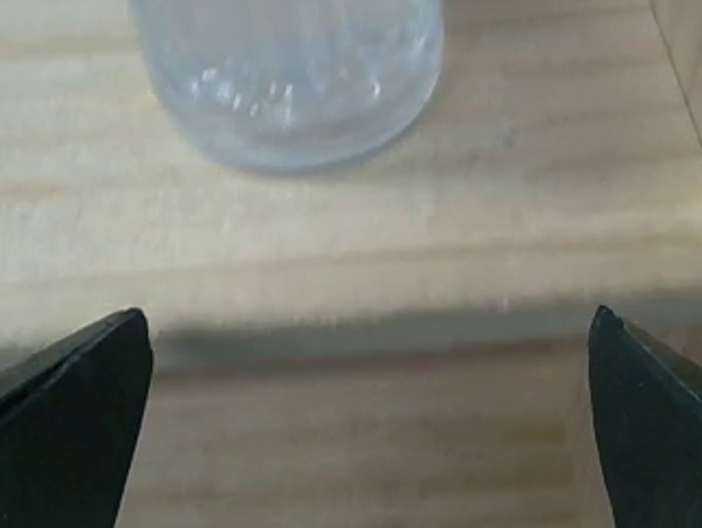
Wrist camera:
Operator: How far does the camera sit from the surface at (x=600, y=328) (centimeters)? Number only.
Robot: 14
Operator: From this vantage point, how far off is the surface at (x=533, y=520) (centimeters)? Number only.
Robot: 34
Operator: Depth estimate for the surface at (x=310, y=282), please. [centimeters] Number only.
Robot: 16
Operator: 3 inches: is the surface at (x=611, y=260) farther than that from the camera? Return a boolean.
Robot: True
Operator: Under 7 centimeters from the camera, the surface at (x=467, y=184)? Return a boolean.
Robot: False
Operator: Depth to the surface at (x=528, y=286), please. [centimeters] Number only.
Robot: 16
